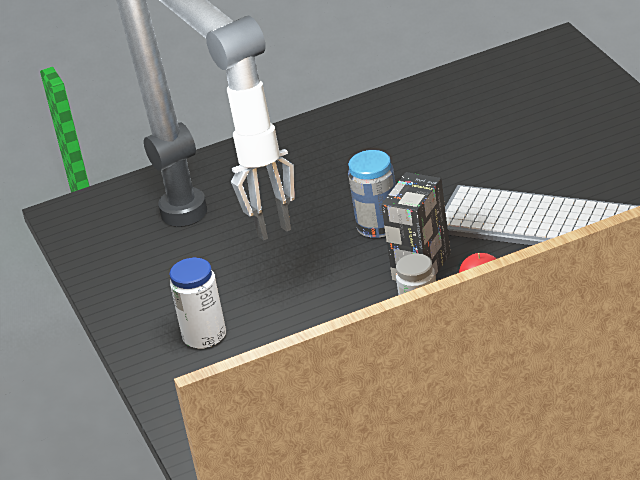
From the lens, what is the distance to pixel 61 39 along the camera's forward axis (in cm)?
593.9

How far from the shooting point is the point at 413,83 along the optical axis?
3.800 m

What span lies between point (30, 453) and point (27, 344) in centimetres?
39.9

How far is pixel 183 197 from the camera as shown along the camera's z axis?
350.1 cm

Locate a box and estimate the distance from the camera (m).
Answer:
(416, 220), 3.203 m

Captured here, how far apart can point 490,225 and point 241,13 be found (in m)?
2.682

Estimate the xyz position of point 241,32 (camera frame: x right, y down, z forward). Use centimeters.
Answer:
(-12.0, -31.7, 304.1)

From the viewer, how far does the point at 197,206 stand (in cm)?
350.7

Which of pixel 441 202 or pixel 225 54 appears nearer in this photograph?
pixel 225 54

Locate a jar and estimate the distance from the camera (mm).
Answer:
(197, 303), 3170 mm

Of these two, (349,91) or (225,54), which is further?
(349,91)

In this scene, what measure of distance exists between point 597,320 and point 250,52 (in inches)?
27.39

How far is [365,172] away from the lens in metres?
3.330

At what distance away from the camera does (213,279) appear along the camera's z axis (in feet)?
10.426

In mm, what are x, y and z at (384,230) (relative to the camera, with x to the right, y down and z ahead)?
(110, -16, 3394)

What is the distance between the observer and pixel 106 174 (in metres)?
5.306

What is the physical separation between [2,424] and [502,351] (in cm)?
205.7

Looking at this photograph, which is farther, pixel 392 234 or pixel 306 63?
pixel 306 63

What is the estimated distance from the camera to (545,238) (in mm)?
3320
